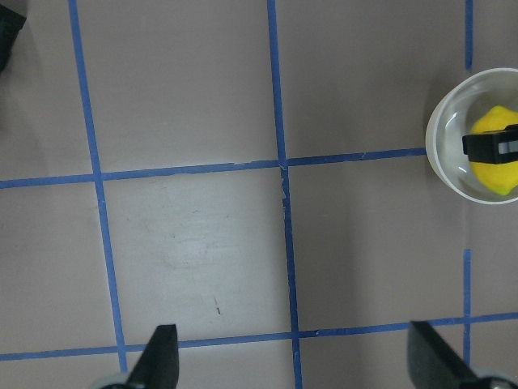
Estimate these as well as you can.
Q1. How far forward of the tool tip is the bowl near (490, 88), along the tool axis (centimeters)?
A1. 31.8 cm

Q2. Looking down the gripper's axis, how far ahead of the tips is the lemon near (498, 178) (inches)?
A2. 11.0 in

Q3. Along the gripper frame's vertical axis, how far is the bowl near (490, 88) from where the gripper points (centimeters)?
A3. up 15.4 cm

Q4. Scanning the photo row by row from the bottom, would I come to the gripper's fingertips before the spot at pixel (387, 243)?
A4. yes

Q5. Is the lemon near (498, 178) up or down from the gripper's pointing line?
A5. up

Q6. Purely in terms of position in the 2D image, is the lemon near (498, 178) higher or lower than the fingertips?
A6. higher

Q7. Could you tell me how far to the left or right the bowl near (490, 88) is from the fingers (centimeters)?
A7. right 26.5 cm

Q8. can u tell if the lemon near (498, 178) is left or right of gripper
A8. right

